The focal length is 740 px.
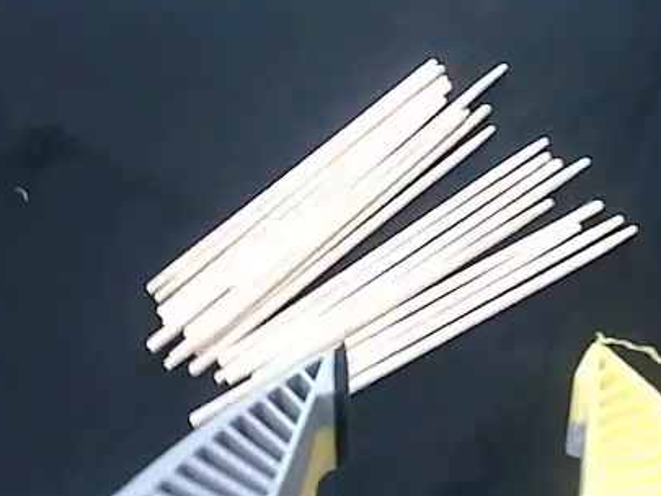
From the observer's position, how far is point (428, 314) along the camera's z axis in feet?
1.049

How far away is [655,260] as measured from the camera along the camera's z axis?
32.8 centimetres

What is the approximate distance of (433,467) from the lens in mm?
293

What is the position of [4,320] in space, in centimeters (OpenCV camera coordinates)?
(-14.2, 3.2, 33.6)

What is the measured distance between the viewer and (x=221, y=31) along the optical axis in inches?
16.13

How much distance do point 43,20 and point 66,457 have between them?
9.57 inches

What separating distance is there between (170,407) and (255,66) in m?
0.185

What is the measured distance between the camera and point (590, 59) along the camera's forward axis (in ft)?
1.263

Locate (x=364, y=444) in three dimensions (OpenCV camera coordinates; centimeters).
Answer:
(1.4, 7.9, 29.9)

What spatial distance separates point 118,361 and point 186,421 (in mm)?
42

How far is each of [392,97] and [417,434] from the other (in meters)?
0.174

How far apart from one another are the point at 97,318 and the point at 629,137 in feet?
0.873

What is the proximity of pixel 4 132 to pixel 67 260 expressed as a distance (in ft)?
0.278

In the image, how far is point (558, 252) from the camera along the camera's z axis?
32.9cm

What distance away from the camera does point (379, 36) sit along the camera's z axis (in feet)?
1.316

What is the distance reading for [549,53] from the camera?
0.389 meters

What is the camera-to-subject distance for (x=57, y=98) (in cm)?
39.3

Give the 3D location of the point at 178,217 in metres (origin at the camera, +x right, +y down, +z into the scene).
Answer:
(-0.071, -0.014, 0.355)
